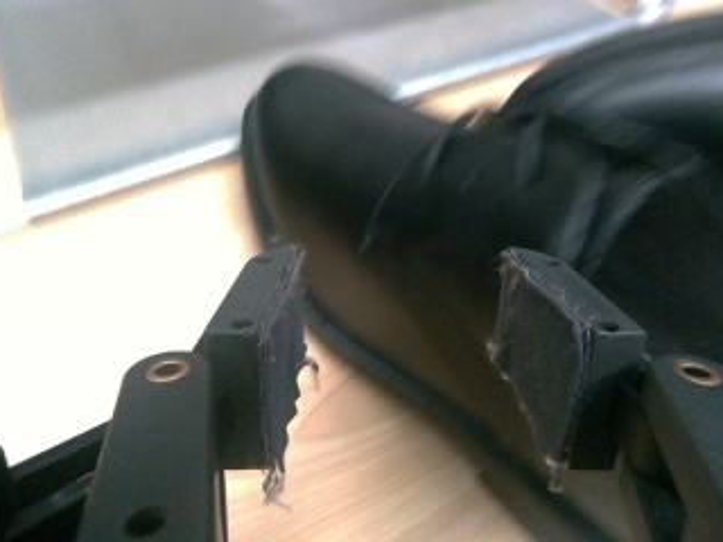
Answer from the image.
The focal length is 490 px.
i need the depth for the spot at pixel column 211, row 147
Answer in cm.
Around 27.3cm.
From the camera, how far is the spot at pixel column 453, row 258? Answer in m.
Estimated at 0.150m.
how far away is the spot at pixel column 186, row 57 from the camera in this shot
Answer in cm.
It's 32.3cm away.
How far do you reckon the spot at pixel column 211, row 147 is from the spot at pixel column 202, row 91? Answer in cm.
It comes to 5.4cm.
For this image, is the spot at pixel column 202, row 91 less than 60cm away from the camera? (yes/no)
yes
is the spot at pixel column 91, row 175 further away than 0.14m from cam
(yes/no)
yes
